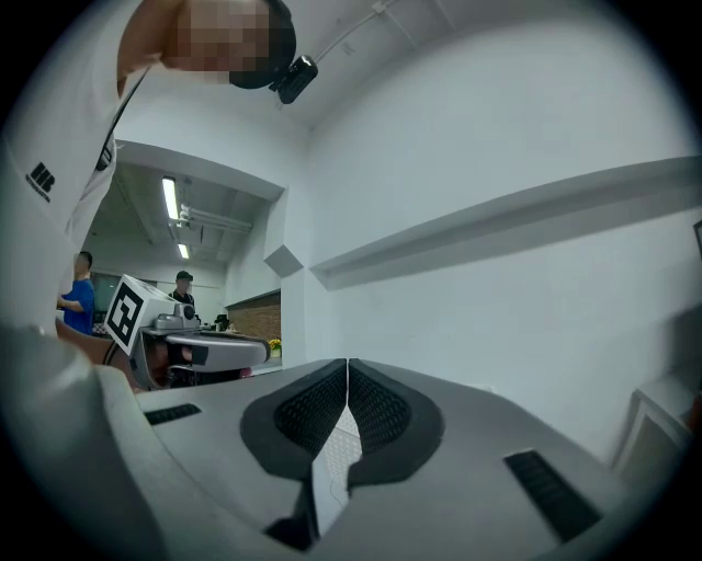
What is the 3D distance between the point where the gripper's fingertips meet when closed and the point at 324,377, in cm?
2.7

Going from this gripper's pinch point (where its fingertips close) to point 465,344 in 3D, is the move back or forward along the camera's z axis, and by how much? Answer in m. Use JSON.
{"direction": "forward", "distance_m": 0.444}

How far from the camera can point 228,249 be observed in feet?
14.95

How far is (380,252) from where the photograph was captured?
2.917 ft

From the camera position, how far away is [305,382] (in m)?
0.07

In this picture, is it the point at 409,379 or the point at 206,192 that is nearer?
the point at 409,379

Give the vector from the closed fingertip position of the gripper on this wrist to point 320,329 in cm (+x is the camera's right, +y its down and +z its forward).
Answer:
(-20.3, 30.7, 98.7)

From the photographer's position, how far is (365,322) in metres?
0.92

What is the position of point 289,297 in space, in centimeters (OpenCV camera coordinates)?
(-48.0, 16.0, 122.2)

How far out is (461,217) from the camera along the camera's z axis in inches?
20.70

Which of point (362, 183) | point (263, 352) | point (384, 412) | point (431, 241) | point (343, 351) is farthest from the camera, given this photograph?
point (343, 351)

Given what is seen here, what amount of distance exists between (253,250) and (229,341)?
2957mm

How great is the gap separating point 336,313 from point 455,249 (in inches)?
31.74

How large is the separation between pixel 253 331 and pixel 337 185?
110.33 inches

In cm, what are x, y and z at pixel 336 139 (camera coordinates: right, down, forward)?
(-12.2, -108.5, 109.0)

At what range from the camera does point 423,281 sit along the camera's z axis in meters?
0.71

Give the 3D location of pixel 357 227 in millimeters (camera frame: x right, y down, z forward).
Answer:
(27, -249, 815)

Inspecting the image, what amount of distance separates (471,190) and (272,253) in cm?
121.3

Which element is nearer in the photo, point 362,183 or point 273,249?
point 362,183

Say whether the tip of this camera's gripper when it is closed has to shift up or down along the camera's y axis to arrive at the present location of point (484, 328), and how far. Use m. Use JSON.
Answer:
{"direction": "down", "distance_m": 0.141}

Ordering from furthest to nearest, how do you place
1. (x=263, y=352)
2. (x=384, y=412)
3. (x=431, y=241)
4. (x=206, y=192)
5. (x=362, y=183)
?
(x=206, y=192)
(x=362, y=183)
(x=431, y=241)
(x=263, y=352)
(x=384, y=412)

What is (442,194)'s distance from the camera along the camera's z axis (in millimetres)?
523

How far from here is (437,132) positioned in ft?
1.77

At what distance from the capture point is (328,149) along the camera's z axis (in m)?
1.14

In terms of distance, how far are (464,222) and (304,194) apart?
1118 millimetres

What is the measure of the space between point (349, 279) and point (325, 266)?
19.0cm

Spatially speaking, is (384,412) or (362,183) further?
(362,183)
